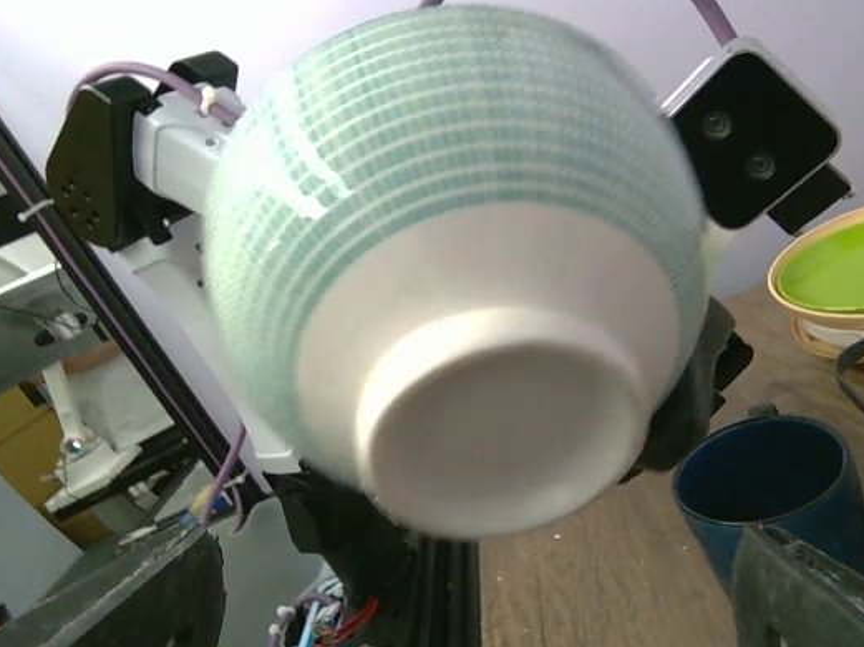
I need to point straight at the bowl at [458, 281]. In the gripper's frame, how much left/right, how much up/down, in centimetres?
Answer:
0.3cm left, then 3.6cm up
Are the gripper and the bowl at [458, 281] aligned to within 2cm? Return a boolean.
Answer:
false
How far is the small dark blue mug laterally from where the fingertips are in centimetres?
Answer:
17.3cm right
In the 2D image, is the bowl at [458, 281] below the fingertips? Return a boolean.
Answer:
false
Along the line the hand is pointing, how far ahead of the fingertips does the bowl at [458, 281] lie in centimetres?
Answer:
2.2cm
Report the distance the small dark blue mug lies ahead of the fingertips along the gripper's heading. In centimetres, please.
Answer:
23.3cm
